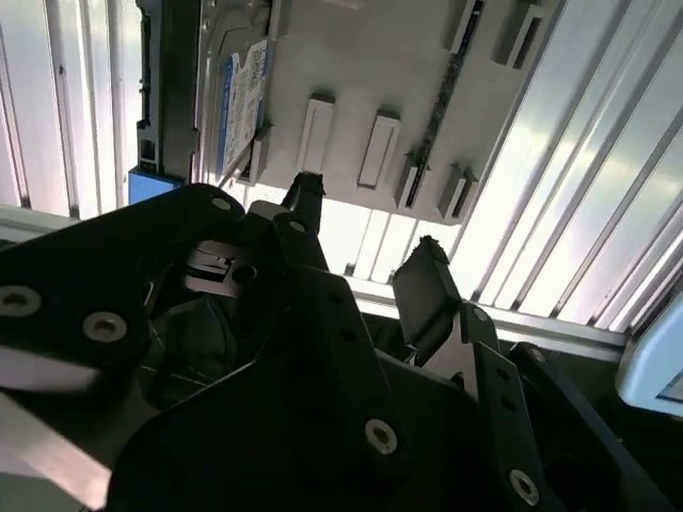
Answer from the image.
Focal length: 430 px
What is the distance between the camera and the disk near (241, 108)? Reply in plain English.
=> It's 8.9 in away.
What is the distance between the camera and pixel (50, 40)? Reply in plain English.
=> It's 11.3 in away.
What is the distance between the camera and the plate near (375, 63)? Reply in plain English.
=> It's 11.1 in away.
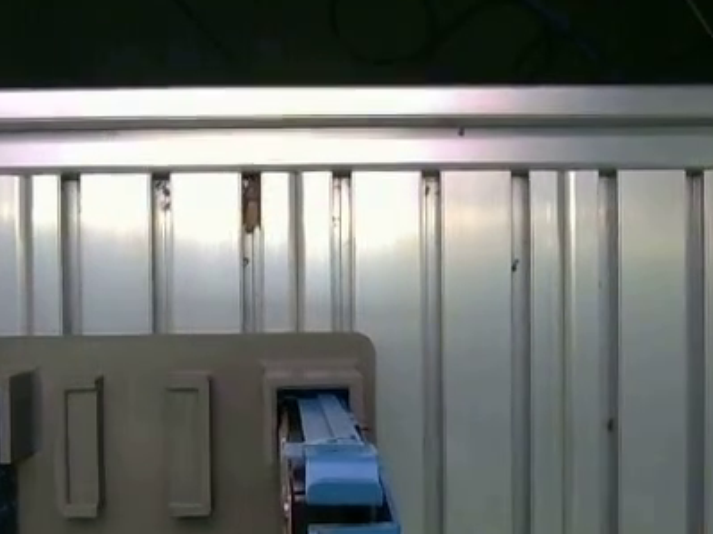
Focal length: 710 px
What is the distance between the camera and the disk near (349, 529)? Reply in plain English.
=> It's 6.1 in away.
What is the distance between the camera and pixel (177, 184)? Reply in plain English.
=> It's 12.3 in away.
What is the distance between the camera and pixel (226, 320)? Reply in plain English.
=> It's 12.2 in away.
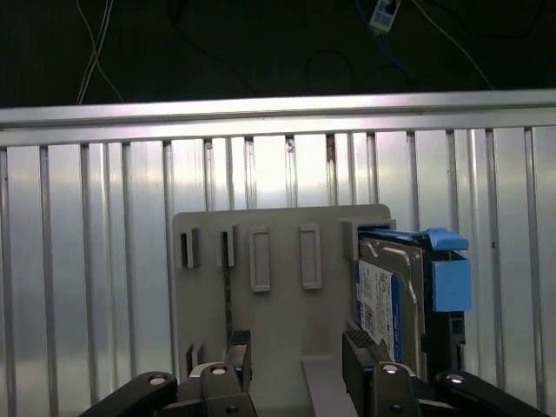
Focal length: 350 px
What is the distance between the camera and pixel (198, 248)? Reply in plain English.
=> It's 12.9 in away.
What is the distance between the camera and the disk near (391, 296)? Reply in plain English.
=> It's 8.9 in away.
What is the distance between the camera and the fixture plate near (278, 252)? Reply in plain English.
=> It's 12.9 in away.
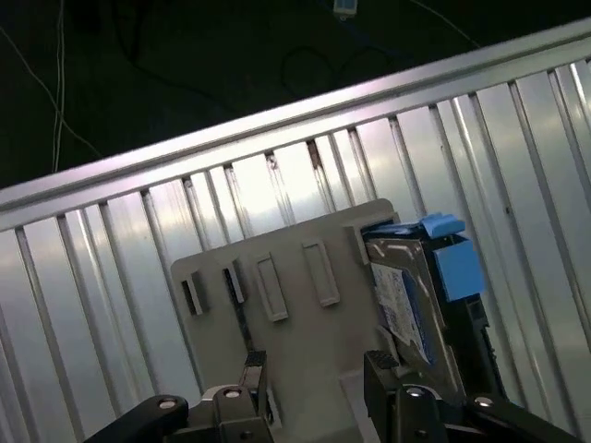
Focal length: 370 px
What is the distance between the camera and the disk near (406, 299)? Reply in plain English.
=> It's 9.1 in away.
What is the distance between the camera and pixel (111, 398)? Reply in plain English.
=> It's 13.1 in away.
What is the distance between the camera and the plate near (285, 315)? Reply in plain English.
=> It's 12.6 in away.
